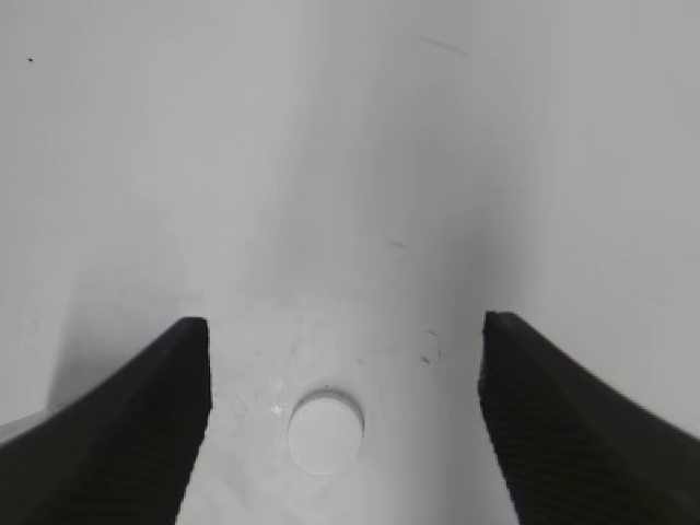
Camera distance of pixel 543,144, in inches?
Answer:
11.6in.
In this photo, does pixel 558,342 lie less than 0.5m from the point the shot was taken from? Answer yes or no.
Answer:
Yes.
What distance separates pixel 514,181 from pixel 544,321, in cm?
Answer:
7.7cm.
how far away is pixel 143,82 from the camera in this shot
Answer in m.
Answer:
0.299m.
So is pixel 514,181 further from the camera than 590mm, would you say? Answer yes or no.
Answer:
No.
